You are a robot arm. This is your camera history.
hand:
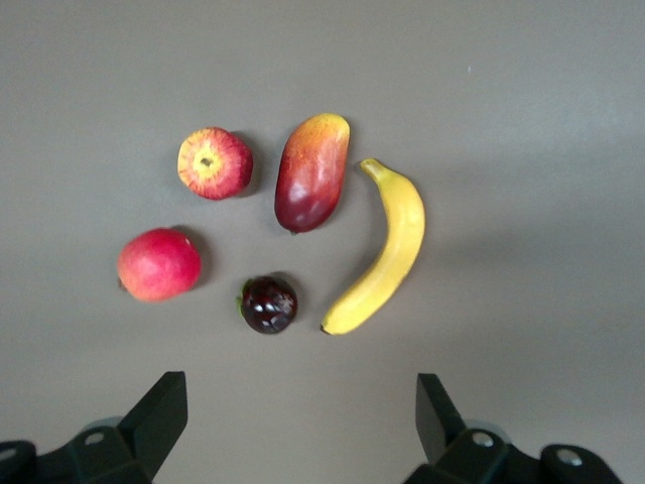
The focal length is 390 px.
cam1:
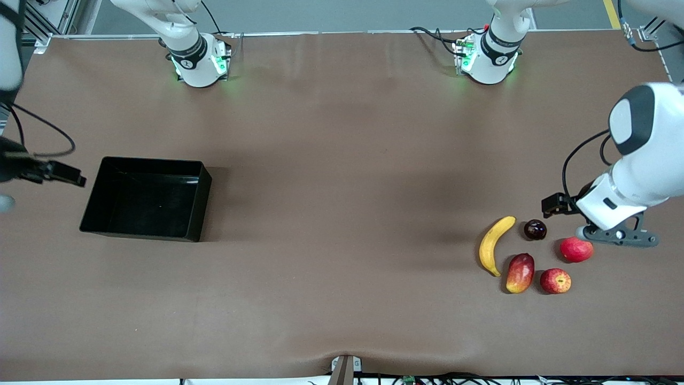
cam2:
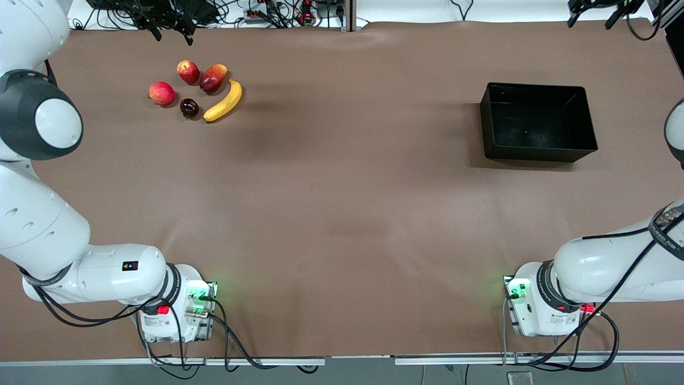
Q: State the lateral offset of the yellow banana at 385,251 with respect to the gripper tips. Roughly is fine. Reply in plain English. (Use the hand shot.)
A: 7 centimetres right.
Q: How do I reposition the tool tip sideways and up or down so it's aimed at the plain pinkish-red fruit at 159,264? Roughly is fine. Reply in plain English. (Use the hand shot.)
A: 15 centimetres left and 3 centimetres up, roughly.
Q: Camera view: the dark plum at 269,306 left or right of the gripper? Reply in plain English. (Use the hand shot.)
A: For the dark plum at 269,306, it's left.
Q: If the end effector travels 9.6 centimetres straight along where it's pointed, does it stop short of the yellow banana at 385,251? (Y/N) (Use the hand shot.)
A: Y.
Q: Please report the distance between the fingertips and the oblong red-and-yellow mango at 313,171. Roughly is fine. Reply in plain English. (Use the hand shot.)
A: Roughly 24 centimetres.
